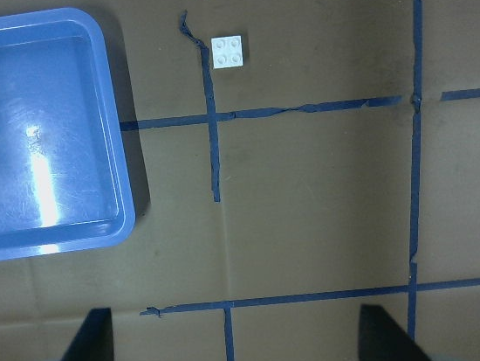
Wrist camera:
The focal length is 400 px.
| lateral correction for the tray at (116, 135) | Left. |
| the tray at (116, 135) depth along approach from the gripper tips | 28.8 cm. |
